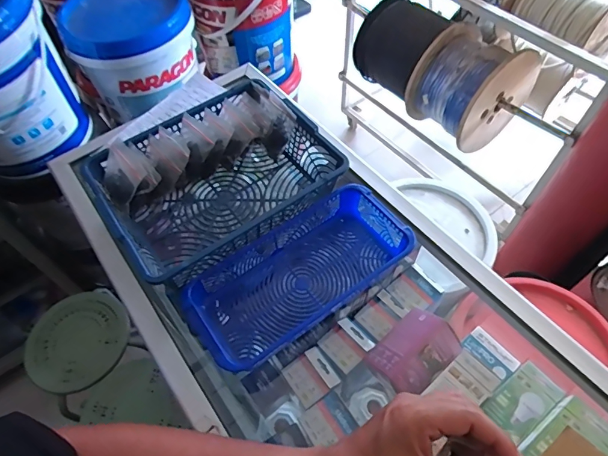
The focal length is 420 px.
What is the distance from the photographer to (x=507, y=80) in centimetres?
126.1

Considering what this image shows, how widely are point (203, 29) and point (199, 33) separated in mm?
19

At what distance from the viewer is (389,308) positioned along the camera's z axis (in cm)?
62.8

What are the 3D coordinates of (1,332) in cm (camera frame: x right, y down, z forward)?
(-106.5, 36.7, 142.7)

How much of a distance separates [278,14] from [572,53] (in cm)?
79.1

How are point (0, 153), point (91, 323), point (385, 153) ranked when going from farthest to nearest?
point (385, 153), point (91, 323), point (0, 153)

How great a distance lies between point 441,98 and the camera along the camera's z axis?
135.3 cm

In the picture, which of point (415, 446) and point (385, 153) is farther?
point (385, 153)

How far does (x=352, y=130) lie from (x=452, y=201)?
127.4 cm

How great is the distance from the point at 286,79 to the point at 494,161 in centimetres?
108.1

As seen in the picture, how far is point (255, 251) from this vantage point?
20.49 inches

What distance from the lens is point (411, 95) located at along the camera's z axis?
142.5 centimetres

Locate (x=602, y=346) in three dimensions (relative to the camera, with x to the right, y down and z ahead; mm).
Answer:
(566, 225, 816)

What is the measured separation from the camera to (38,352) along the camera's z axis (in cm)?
116.6

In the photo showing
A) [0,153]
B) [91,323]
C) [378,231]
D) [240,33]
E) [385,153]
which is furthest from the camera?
[385,153]

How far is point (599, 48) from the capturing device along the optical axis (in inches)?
47.48

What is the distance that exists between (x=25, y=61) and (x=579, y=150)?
1.344 metres

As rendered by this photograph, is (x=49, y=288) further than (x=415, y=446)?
Yes

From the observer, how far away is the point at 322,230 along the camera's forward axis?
569mm

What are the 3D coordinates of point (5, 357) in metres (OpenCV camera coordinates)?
(-1.085, 0.468, 1.473)

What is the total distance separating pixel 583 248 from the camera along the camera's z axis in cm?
136.5

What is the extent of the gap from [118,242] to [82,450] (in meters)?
0.214

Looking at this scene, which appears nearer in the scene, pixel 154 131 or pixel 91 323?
pixel 154 131
